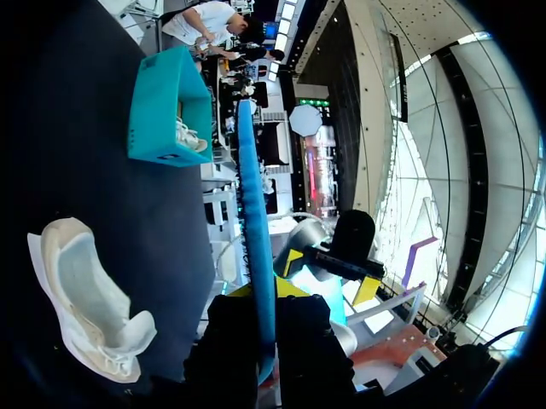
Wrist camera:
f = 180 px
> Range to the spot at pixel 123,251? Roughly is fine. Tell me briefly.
In this image, the depth of the spot at pixel 123,251 is roughly 0.28 m.
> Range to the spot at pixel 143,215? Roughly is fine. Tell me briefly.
In this image, the depth of the spot at pixel 143,215 is roughly 0.38 m.
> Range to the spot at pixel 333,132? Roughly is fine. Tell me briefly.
In this image, the depth of the spot at pixel 333,132 is roughly 6.57 m.
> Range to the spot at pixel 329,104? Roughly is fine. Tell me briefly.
In this image, the depth of the spot at pixel 329,104 is roughly 6.38 m.
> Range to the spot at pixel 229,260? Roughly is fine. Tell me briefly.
In this image, the depth of the spot at pixel 229,260 is roughly 1.76 m.
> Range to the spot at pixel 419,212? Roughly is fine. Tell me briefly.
In this image, the depth of the spot at pixel 419,212 is roughly 3.91 m.
